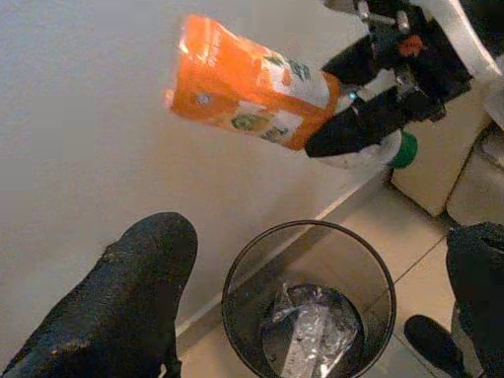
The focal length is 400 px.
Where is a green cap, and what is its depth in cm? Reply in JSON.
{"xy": [406, 148], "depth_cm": 28.3}
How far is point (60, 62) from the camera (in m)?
0.316
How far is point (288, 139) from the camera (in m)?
0.261
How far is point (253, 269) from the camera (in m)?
0.743
